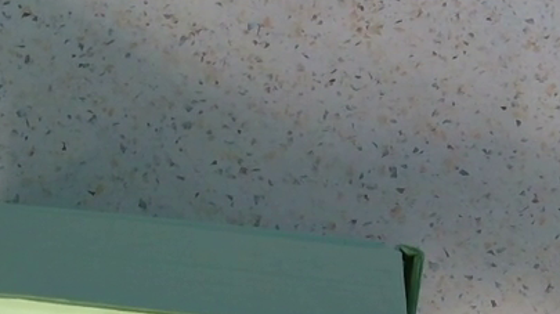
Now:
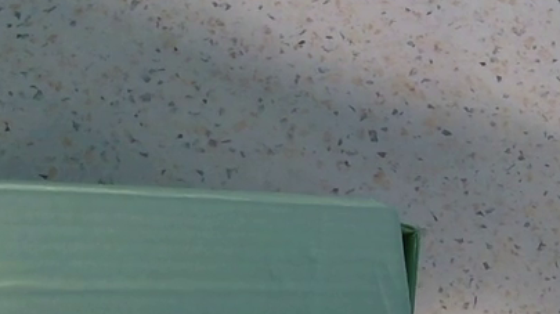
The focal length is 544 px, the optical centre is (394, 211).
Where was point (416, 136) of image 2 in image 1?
[434, 174]
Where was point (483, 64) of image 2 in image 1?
[503, 108]
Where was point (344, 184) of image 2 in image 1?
[362, 216]
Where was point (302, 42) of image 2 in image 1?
[332, 80]
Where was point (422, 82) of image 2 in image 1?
[443, 123]
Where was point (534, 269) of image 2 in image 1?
[541, 309]
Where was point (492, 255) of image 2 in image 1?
[500, 293]
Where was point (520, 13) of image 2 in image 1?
[544, 60]
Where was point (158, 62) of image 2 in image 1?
[200, 94]
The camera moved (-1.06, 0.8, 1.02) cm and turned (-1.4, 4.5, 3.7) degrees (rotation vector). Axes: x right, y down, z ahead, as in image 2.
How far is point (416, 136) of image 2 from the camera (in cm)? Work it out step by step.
In image 1: (434, 174)
Lens distortion: small
Corrected for the turn = (434, 174) rotated by (1.4, -4.5, -3.7) degrees = (388, 160)
Parallax in x = 388 - 416 = -28 px
Pixels from centre = 388 - 394 = -6 px
Depth = (focal length * move right - pixels from centre * move ahead) / parallax = (544 * (-1.06) - (-6) * 1.02) / (-28) = (-576.64 - (-6.12)) / (-28) = -570.52 / (-28) = 20.4 cm
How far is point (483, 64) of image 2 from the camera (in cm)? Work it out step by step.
In image 1: (503, 108)
Lens distortion: small
Corrected for the turn = (503, 108) rotated by (1.4, -4.5, -3.7) degrees = (452, 90)
Parallax in x = 452 - 483 = -31 px
Pixels from centre = 452 - 394 = 58 px
Depth = (focal length * move right - pixels from centre * move ahead) / parallax = (544 * (-1.06) - 58 * 1.02) / (-31) = (-576.64 - 59.16) / (-31) = -635.8 / (-31) = 20.5 cm
